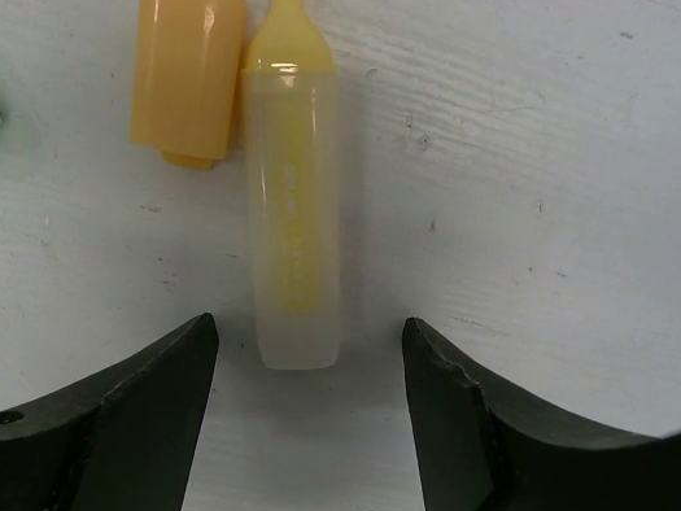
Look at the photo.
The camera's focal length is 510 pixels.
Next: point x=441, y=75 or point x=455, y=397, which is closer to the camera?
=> point x=455, y=397
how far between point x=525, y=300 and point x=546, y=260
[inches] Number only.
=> 0.5
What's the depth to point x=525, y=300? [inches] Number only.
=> 5.9
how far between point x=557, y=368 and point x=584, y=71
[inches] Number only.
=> 3.4
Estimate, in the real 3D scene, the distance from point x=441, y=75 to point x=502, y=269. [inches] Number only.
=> 2.2
